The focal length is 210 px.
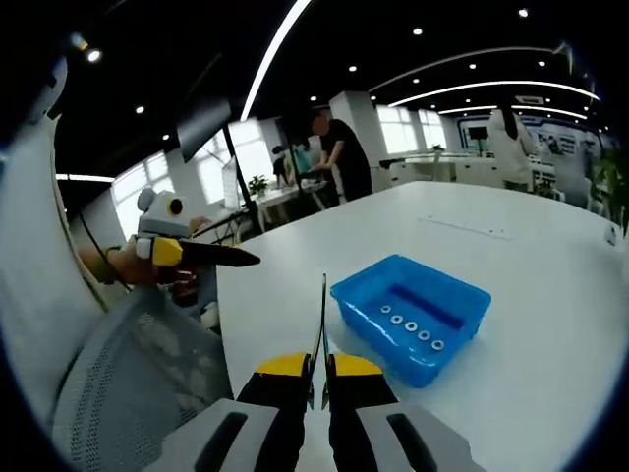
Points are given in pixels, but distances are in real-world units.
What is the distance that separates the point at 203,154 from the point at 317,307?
4.482m

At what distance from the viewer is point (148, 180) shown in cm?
311.0

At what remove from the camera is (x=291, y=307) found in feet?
1.101

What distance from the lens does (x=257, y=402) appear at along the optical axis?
0.054 meters

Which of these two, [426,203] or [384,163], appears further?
[384,163]

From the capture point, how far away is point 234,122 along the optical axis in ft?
11.549

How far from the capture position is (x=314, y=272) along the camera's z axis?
1.396 ft

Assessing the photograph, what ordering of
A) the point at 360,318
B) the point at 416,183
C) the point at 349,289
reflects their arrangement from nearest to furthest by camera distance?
the point at 360,318, the point at 349,289, the point at 416,183

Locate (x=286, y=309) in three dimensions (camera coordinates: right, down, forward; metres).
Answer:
(-0.051, 0.094, 0.335)

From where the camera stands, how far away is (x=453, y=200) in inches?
25.14

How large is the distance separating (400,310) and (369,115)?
174.60 inches

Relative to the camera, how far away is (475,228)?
407mm

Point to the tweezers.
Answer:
(322, 319)

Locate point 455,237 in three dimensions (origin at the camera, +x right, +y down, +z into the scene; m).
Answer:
(0.314, -0.035, 0.396)

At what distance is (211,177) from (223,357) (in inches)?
170.57

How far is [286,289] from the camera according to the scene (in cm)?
39.1

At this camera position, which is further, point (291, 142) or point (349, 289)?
point (291, 142)

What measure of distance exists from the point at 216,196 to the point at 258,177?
1.404 meters
